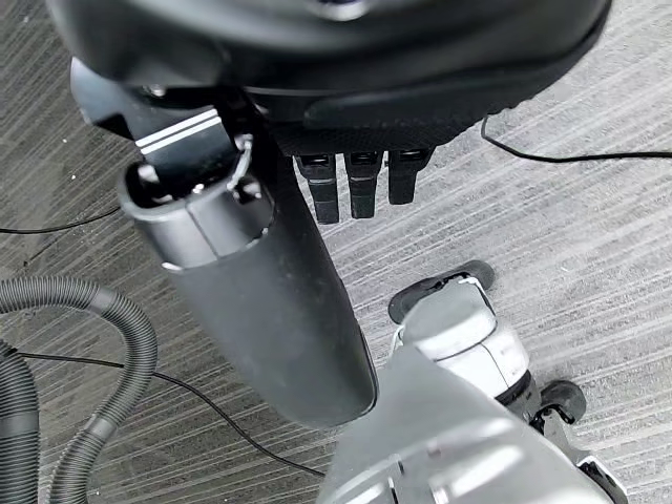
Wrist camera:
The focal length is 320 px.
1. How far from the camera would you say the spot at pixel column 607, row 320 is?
54cm
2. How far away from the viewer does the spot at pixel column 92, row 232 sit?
82cm
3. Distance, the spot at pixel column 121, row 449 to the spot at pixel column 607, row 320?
111cm
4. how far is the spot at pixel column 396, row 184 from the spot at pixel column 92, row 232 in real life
94cm
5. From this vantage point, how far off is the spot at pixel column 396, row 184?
14cm
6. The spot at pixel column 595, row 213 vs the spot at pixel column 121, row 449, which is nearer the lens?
the spot at pixel column 595, row 213
